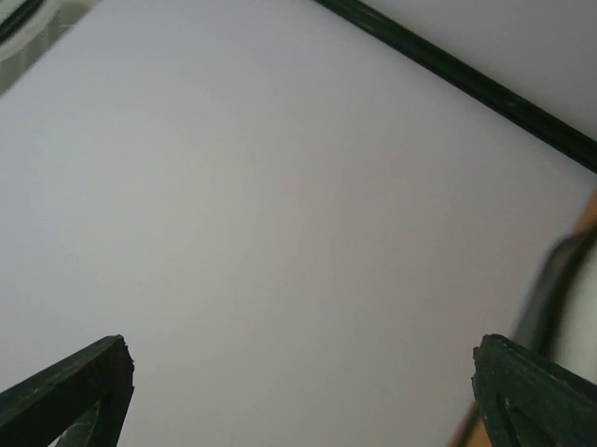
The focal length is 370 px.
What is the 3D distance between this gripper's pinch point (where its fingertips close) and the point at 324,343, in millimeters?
485

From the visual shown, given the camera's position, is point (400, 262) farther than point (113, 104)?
No

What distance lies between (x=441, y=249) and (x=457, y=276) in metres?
0.049

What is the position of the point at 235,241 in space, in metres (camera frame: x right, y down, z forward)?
(-0.097, 0.028, 0.592)

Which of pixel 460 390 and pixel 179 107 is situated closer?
pixel 460 390

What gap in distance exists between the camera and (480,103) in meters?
0.647

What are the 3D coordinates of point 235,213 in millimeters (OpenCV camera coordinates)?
(-99, -18, 603)

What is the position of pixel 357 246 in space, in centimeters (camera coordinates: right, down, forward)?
(10.0, 3.5, 58.9)

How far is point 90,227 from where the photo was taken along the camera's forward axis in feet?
1.969

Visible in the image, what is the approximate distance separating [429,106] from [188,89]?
433 mm

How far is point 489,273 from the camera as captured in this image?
57.7 cm

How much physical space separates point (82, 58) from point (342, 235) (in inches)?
23.01

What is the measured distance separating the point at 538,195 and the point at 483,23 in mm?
290

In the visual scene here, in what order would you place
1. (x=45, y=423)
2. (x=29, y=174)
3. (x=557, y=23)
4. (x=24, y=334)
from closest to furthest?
(x=45, y=423)
(x=557, y=23)
(x=24, y=334)
(x=29, y=174)

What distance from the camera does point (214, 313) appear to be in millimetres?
567

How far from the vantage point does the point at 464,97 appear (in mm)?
650

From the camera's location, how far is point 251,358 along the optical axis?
0.551 metres

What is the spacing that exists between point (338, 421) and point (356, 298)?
0.592 ft

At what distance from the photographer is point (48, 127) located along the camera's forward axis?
0.644 metres

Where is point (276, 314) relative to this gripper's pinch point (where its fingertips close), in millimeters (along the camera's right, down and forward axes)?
(-31, 104, 471)

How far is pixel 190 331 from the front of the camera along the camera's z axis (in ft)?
1.838

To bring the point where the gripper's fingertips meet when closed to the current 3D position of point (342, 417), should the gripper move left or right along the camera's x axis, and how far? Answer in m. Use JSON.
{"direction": "right", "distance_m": 0.068}

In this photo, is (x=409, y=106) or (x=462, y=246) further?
(x=409, y=106)

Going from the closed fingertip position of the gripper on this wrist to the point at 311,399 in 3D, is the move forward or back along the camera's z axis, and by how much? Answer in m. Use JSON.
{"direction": "forward", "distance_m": 0.442}

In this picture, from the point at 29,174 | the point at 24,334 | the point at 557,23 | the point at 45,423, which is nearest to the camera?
the point at 45,423

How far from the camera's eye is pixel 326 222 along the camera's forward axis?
59.9cm

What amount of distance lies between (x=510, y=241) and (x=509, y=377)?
0.594 metres
